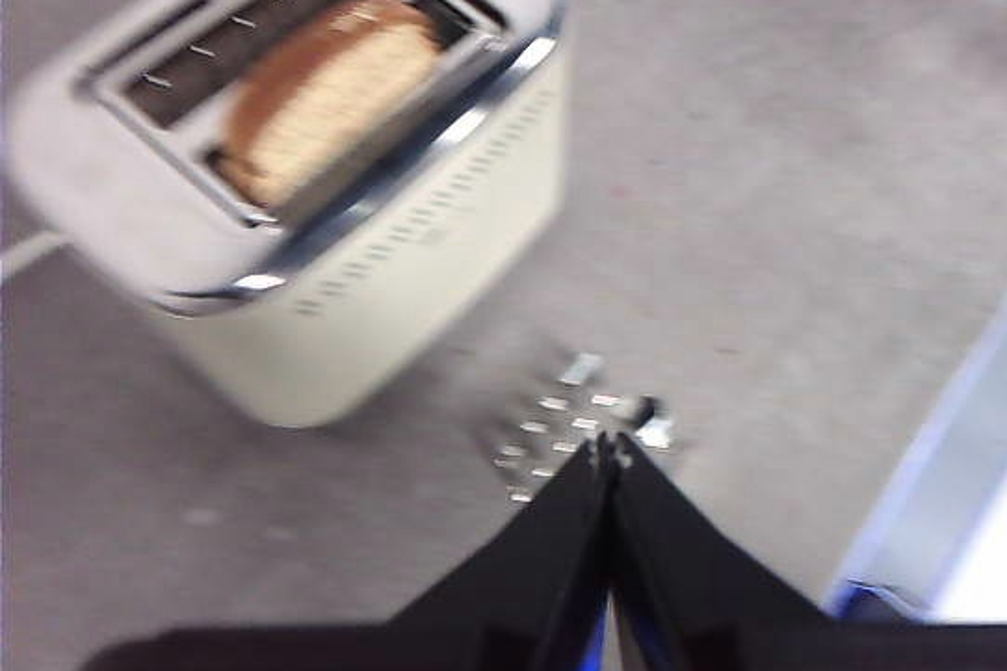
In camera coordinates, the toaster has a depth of thirty-seven centimetres.
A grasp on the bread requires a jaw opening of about five centimetres.
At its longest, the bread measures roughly ten centimetres.
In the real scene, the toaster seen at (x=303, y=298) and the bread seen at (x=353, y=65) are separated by ten centimetres, point to point.
